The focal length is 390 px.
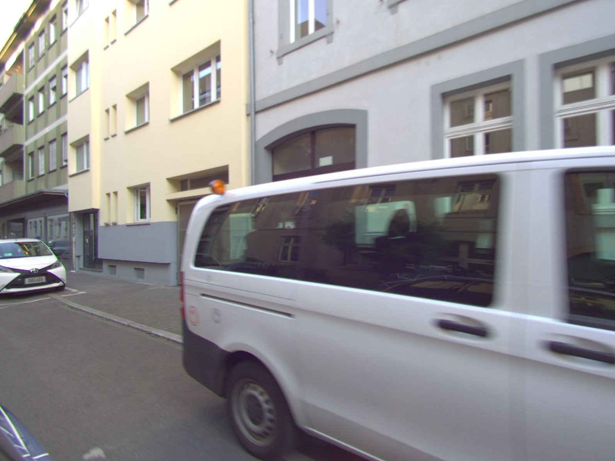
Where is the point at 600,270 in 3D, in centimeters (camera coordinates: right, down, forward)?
(104, 14, 135)

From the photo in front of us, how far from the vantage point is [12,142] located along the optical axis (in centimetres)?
2178

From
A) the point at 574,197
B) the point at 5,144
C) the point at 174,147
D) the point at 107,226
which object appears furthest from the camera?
the point at 5,144

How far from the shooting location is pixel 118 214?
12.9 meters

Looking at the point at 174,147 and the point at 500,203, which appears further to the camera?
the point at 174,147

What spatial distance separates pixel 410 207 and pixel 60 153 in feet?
64.3

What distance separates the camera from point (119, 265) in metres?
13.2

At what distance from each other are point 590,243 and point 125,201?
1309 centimetres

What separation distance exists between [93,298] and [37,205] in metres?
13.4

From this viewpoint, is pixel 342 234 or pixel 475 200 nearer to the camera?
pixel 475 200

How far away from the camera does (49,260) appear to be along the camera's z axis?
411 inches

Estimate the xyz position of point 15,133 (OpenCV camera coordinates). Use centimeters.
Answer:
(-1597, -514, 2154)

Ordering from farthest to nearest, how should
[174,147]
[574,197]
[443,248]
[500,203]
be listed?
[174,147]
[443,248]
[500,203]
[574,197]

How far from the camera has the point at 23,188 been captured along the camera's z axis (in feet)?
71.4

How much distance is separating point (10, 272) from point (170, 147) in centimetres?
487

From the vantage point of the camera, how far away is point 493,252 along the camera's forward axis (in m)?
1.65

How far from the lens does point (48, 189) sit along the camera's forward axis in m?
18.6

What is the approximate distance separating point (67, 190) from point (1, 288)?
7.13 meters

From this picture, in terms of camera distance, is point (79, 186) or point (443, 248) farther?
point (79, 186)

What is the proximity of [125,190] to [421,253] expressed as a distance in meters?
12.5

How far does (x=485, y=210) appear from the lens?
66.4 inches

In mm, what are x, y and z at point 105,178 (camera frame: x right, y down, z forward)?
(-7028, -1763, 13632)

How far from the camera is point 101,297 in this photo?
966 cm
